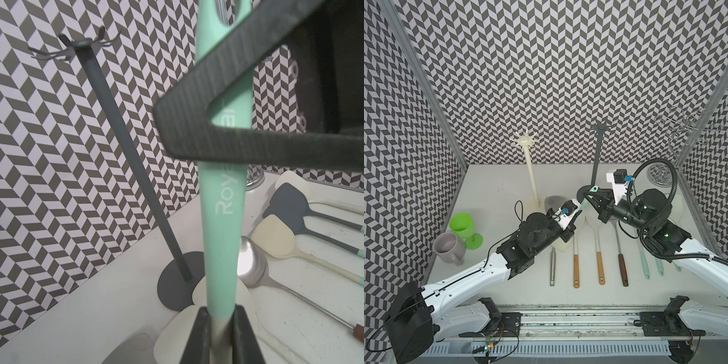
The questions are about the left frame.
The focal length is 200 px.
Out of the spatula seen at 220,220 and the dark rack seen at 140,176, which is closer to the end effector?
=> the spatula
